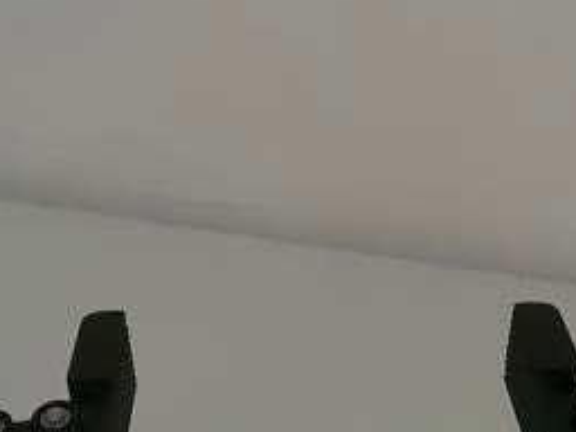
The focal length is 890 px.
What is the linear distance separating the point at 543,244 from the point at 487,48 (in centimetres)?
10.7

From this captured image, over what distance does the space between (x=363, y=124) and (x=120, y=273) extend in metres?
0.138

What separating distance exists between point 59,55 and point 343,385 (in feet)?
0.736

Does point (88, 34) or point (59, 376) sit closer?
point (59, 376)

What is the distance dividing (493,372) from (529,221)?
0.095m

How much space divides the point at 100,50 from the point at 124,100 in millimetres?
28

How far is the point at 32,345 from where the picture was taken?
380 millimetres

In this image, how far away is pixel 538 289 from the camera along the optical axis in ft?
1.392

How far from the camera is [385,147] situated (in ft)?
1.425

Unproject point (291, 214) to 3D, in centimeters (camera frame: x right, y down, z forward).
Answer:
(0.2, -0.1, 46.7)

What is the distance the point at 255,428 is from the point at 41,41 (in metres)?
0.232

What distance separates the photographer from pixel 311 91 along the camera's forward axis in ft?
1.406

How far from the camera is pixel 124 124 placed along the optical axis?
1.524 ft

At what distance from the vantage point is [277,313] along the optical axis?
405 mm

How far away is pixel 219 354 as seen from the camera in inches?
14.92

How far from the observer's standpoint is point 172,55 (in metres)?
0.437

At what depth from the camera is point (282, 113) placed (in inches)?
17.28

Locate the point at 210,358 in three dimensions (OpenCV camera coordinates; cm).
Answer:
(-3.3, 6.1, 37.7)

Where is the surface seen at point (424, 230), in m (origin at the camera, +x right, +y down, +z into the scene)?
(0.070, 0.008, 0.454)

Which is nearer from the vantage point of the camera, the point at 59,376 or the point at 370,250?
the point at 59,376
